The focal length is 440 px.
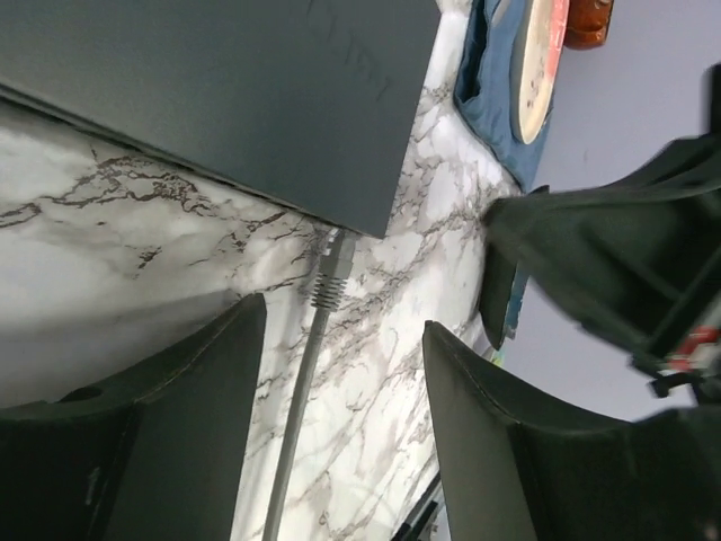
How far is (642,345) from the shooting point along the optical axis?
0.545 ft

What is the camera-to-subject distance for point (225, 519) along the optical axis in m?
0.103

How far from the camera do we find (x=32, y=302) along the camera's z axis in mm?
94

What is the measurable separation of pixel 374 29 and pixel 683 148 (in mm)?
151

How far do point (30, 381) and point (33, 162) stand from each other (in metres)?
0.048

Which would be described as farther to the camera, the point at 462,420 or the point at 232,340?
the point at 232,340

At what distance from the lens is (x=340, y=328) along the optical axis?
226 mm

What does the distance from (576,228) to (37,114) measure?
0.162 meters

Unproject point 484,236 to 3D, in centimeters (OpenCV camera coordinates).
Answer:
(13.2, -4.3, 48.0)

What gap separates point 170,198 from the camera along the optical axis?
0.119 m

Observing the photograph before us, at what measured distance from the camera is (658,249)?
0.171 meters

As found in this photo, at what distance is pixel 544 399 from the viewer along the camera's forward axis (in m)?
0.081

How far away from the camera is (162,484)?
71 mm

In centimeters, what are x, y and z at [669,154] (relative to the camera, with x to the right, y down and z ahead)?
(13.8, -5.5, 19.7)

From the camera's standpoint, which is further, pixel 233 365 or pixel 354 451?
pixel 354 451

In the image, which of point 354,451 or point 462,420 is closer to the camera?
point 462,420

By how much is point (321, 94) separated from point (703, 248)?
6.16 inches

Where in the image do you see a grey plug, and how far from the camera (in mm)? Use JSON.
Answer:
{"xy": [330, 271], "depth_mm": 177}
